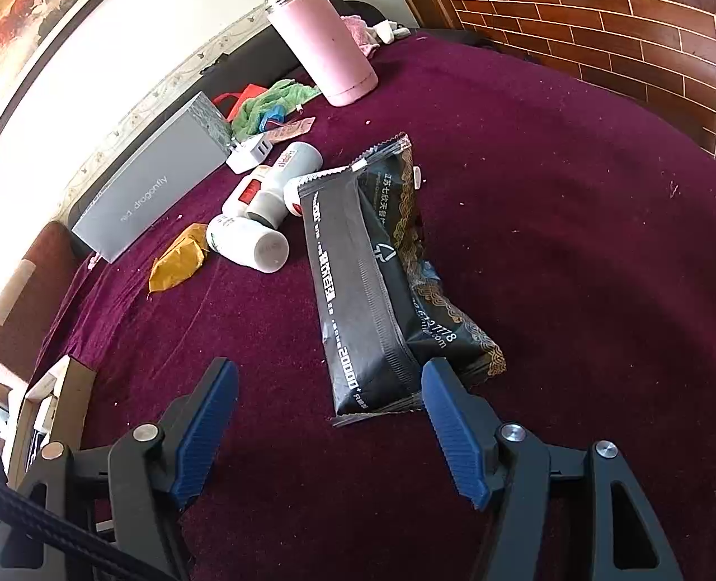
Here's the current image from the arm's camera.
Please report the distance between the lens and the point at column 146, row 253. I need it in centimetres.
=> 40.0
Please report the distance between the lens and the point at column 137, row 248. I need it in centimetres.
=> 43.4
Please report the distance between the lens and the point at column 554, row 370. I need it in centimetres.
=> 11.2
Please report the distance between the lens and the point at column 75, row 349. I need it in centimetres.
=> 37.2
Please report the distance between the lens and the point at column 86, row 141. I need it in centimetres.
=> 122.2
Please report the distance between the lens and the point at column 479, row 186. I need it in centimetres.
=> 18.3
